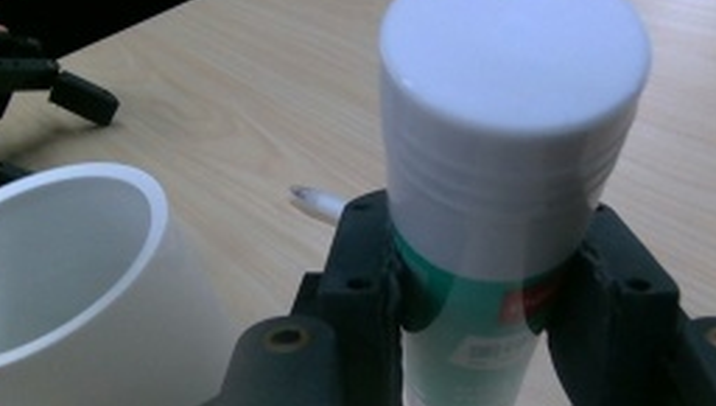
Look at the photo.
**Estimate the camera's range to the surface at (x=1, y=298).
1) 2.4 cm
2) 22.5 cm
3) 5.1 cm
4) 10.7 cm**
2) 22.5 cm

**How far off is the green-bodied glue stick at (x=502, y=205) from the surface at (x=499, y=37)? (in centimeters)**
1.8 cm

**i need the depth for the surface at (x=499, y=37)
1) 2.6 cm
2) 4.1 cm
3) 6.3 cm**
3) 6.3 cm

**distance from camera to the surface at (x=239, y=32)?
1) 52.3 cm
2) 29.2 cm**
1) 52.3 cm

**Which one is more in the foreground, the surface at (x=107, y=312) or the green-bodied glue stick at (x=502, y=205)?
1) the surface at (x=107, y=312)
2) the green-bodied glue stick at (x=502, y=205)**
2) the green-bodied glue stick at (x=502, y=205)

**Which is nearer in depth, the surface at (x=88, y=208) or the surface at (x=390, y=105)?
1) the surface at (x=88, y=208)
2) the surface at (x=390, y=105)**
2) the surface at (x=390, y=105)

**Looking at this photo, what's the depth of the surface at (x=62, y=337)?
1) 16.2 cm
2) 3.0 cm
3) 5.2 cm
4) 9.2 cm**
1) 16.2 cm

